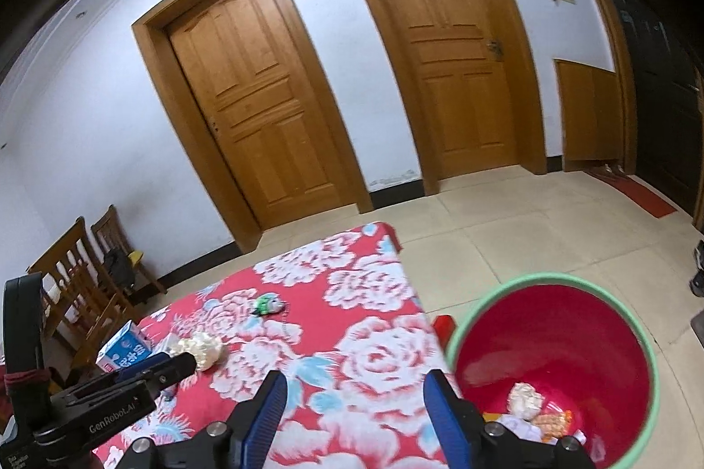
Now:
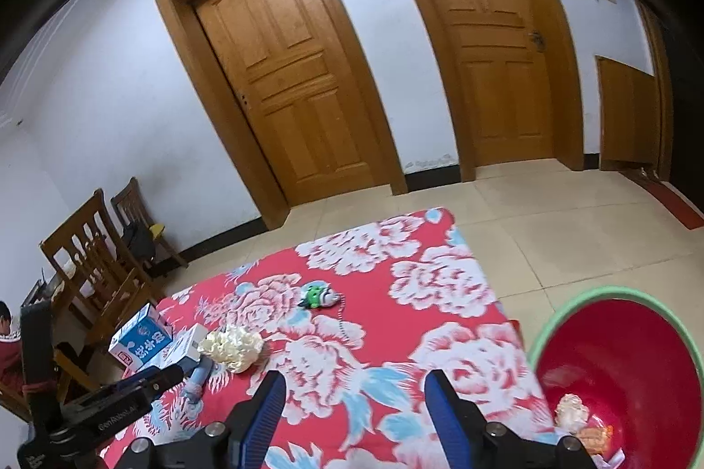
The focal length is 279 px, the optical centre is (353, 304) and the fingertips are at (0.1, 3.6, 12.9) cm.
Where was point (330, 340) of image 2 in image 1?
[275, 339]
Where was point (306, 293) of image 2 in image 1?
[258, 303]
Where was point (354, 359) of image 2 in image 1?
[292, 352]
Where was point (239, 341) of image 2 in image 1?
[202, 342]
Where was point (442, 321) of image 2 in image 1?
[364, 316]
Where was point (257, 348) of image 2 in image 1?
[217, 349]
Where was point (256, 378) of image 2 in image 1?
[218, 374]
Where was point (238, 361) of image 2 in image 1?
[202, 360]
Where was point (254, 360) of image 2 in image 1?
[215, 359]
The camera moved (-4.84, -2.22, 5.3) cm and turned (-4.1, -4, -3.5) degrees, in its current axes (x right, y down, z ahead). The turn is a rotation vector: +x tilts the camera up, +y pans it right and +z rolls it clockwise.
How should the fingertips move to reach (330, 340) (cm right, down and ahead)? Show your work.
Same point in image 1: (275, 339)
Lens distortion: too large to triangulate
Depth ≈ 27.1 cm
Right of the camera = (x - centre x) × depth / focal length = (330 - 353) × 27.1 / 279 = -2.2 cm
Down from the camera = (y - centre y) × depth / focal length = (340 - 304) × 27.1 / 279 = 3.5 cm
From the fingertips = (right, down, depth) - fingertips = (-2.2, 3.5, 27.1) - (0.1, 3.6, 12.9) = (-2.3, -0.1, 14.2) cm
Between the fingers? no
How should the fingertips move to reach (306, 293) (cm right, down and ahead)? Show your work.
Same point in image 1: (258, 303)
Lens distortion: too large to triangulate
Depth ≈ 30.7 cm
Right of the camera = (x - centre x) × depth / focal length = (306 - 353) × 30.7 / 279 = -5.2 cm
Down from the camera = (y - centre y) × depth / focal length = (293 - 304) × 30.7 / 279 = -1.2 cm
From the fingertips = (right, down, depth) - fingertips = (-5.2, -1.2, 30.7) - (0.1, 3.6, 12.9) = (-5.3, -4.8, 17.8) cm
Between the fingers? no
